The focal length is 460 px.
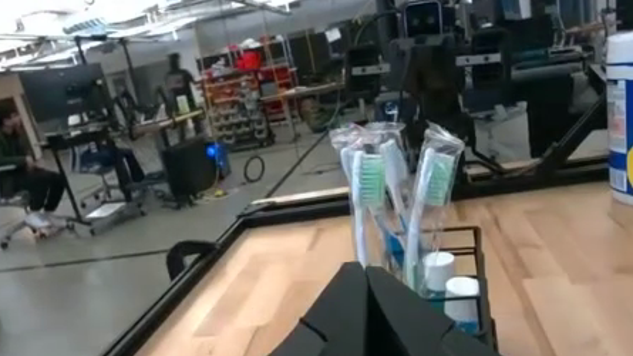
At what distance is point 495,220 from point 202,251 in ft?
1.377

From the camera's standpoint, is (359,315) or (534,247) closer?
(359,315)

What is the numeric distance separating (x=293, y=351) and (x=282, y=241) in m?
0.638

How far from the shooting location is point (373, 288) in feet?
0.297

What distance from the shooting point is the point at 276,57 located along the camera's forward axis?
16.637 ft

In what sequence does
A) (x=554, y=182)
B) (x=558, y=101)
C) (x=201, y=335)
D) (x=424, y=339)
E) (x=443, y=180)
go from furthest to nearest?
(x=558, y=101) > (x=554, y=182) > (x=201, y=335) > (x=443, y=180) > (x=424, y=339)

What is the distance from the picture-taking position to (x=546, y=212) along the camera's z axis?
61.0 cm

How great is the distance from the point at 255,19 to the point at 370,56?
16.050 feet

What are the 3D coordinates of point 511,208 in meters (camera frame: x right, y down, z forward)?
(0.277, 0.044, 0.649)

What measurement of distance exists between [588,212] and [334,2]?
16.353 feet

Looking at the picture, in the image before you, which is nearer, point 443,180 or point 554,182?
point 443,180

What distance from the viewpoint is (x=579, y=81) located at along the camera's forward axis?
38.10 inches

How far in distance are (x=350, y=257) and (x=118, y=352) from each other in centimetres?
29.3

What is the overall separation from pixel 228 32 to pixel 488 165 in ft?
15.868

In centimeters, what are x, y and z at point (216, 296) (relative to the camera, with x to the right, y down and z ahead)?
(-12.3, 14.7, 56.3)

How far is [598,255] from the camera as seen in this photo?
1.590ft

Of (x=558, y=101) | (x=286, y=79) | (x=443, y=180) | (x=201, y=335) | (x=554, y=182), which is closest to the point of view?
(x=443, y=180)

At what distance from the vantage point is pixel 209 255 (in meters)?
0.666

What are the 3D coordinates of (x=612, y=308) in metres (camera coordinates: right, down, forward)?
(0.264, 0.116, 0.398)

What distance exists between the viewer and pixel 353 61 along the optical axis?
0.575m

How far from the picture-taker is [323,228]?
28.22 inches

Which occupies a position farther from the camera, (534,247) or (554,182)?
(554,182)

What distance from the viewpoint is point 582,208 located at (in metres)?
0.604
